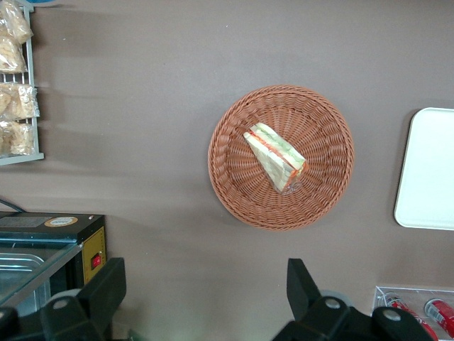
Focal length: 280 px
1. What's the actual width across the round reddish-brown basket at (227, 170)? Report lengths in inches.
The round reddish-brown basket at (227, 170): about 11 in.
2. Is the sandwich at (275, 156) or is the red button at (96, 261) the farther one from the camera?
Farther: the red button
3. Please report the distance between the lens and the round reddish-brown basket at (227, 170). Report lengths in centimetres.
Depth: 59 cm.
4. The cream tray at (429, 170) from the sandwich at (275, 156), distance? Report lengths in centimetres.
Roughly 37 cm in a straight line.
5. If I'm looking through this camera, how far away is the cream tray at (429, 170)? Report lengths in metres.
0.60 m.
